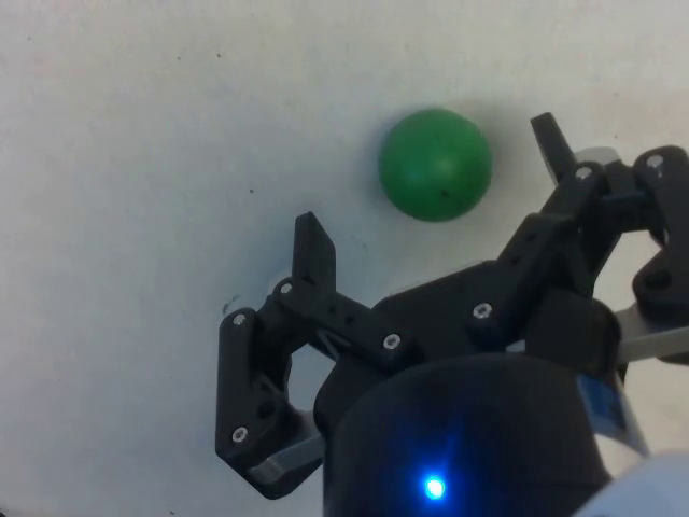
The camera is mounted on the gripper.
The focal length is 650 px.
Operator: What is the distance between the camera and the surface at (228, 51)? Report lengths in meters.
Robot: about 0.250 m
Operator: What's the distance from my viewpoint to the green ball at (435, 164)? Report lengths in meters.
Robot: about 0.241 m
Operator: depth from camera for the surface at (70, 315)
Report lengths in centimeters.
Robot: about 34.3 cm
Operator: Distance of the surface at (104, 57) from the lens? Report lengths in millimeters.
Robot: about 252 mm
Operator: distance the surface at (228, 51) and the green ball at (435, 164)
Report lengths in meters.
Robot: about 0.090 m
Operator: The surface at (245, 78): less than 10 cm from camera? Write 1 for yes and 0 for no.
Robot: 0
